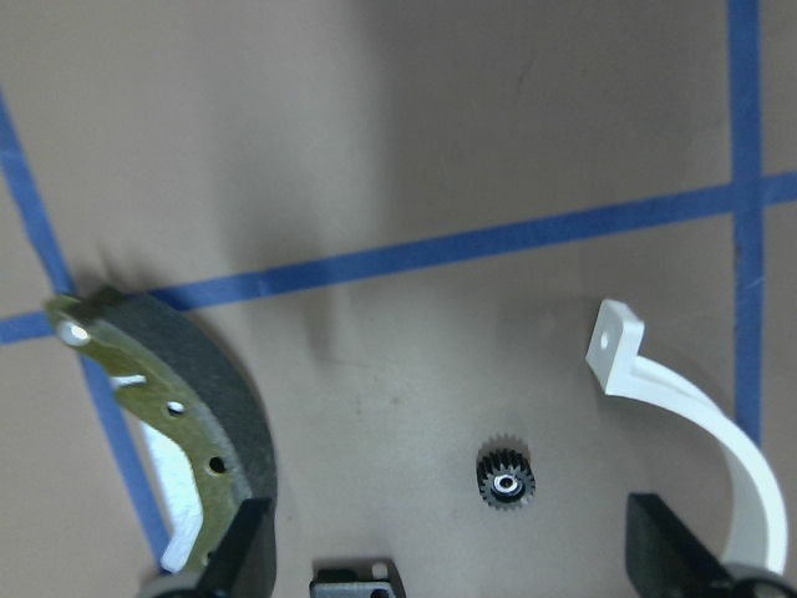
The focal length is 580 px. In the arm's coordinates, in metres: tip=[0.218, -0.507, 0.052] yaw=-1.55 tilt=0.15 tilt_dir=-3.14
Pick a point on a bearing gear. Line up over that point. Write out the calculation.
Bearing gear: at (504, 476)
Spot straight below the gripper: (435, 408)
Error right in the picture ~ 0.025 m
Error up in the picture ~ -0.026 m
Picture right, in the arm's axes = (cos(yaw), sin(yaw)) = (cos(-1.55), sin(-1.55)) = (0.021, -1.000)
Picture up, in the arm's axes = (-sin(yaw), cos(yaw)) = (1.000, 0.021)
Move = error right * picture right + error up * picture up = 0.025 * (0.021, -1.000) + (-0.026) * (1.000, 0.021) = (-0.025, -0.026) m
Goal = tip + move = (0.218, -0.507) + (-0.025, -0.026) = (0.193, -0.533) m
Length of the move = sqrt((-0.025)**2 + (-0.026)**2) = 0.036 m
Lined up already (within 0.02 m)? 0.036 >= 0.02, so no
